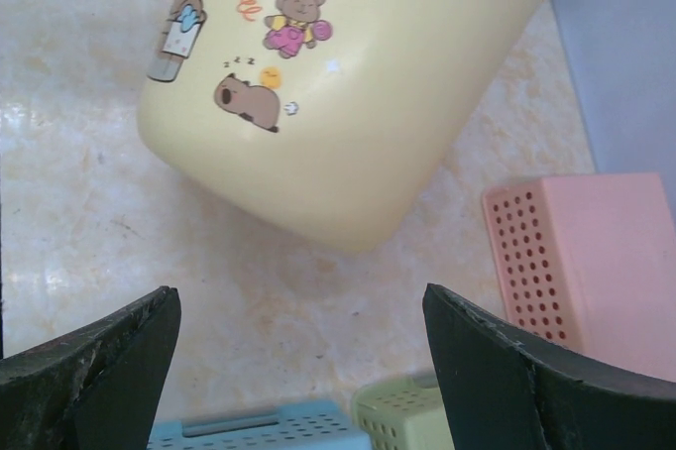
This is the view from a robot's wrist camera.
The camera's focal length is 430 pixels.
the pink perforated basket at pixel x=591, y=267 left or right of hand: right
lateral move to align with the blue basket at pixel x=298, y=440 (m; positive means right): -0.006
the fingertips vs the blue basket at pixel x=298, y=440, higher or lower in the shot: higher
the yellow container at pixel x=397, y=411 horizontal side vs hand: right
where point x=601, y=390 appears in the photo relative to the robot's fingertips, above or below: below
